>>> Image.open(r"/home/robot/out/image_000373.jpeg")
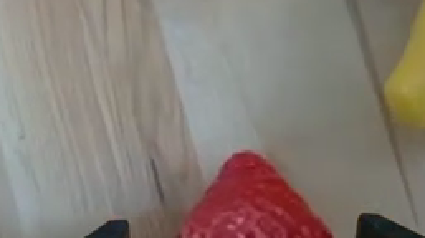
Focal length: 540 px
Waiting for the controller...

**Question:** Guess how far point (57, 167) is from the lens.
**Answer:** 12.3 centimeters.

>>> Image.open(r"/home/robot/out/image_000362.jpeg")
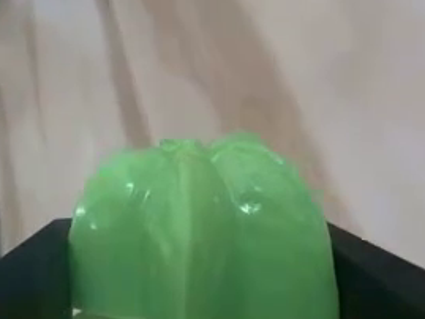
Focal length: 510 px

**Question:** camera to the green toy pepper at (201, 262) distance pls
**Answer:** 7.9 centimeters.

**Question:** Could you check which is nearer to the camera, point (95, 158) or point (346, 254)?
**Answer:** Point (346, 254).

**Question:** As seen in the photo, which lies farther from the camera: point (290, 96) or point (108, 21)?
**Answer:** Point (108, 21).

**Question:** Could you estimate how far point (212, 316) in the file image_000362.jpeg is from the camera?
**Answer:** 8.1 centimeters.

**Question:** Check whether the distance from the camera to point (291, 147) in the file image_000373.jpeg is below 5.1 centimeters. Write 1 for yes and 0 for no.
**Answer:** 0

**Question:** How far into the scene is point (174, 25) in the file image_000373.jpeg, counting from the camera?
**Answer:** 12.8 centimeters.

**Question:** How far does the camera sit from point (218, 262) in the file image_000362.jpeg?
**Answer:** 8.1 centimeters.

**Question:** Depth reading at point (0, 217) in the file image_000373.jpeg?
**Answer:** 12.1 centimeters.

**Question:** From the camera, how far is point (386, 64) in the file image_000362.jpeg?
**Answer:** 27.5 centimeters.

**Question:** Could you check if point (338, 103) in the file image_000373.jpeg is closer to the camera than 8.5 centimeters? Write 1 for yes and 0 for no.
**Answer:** 0

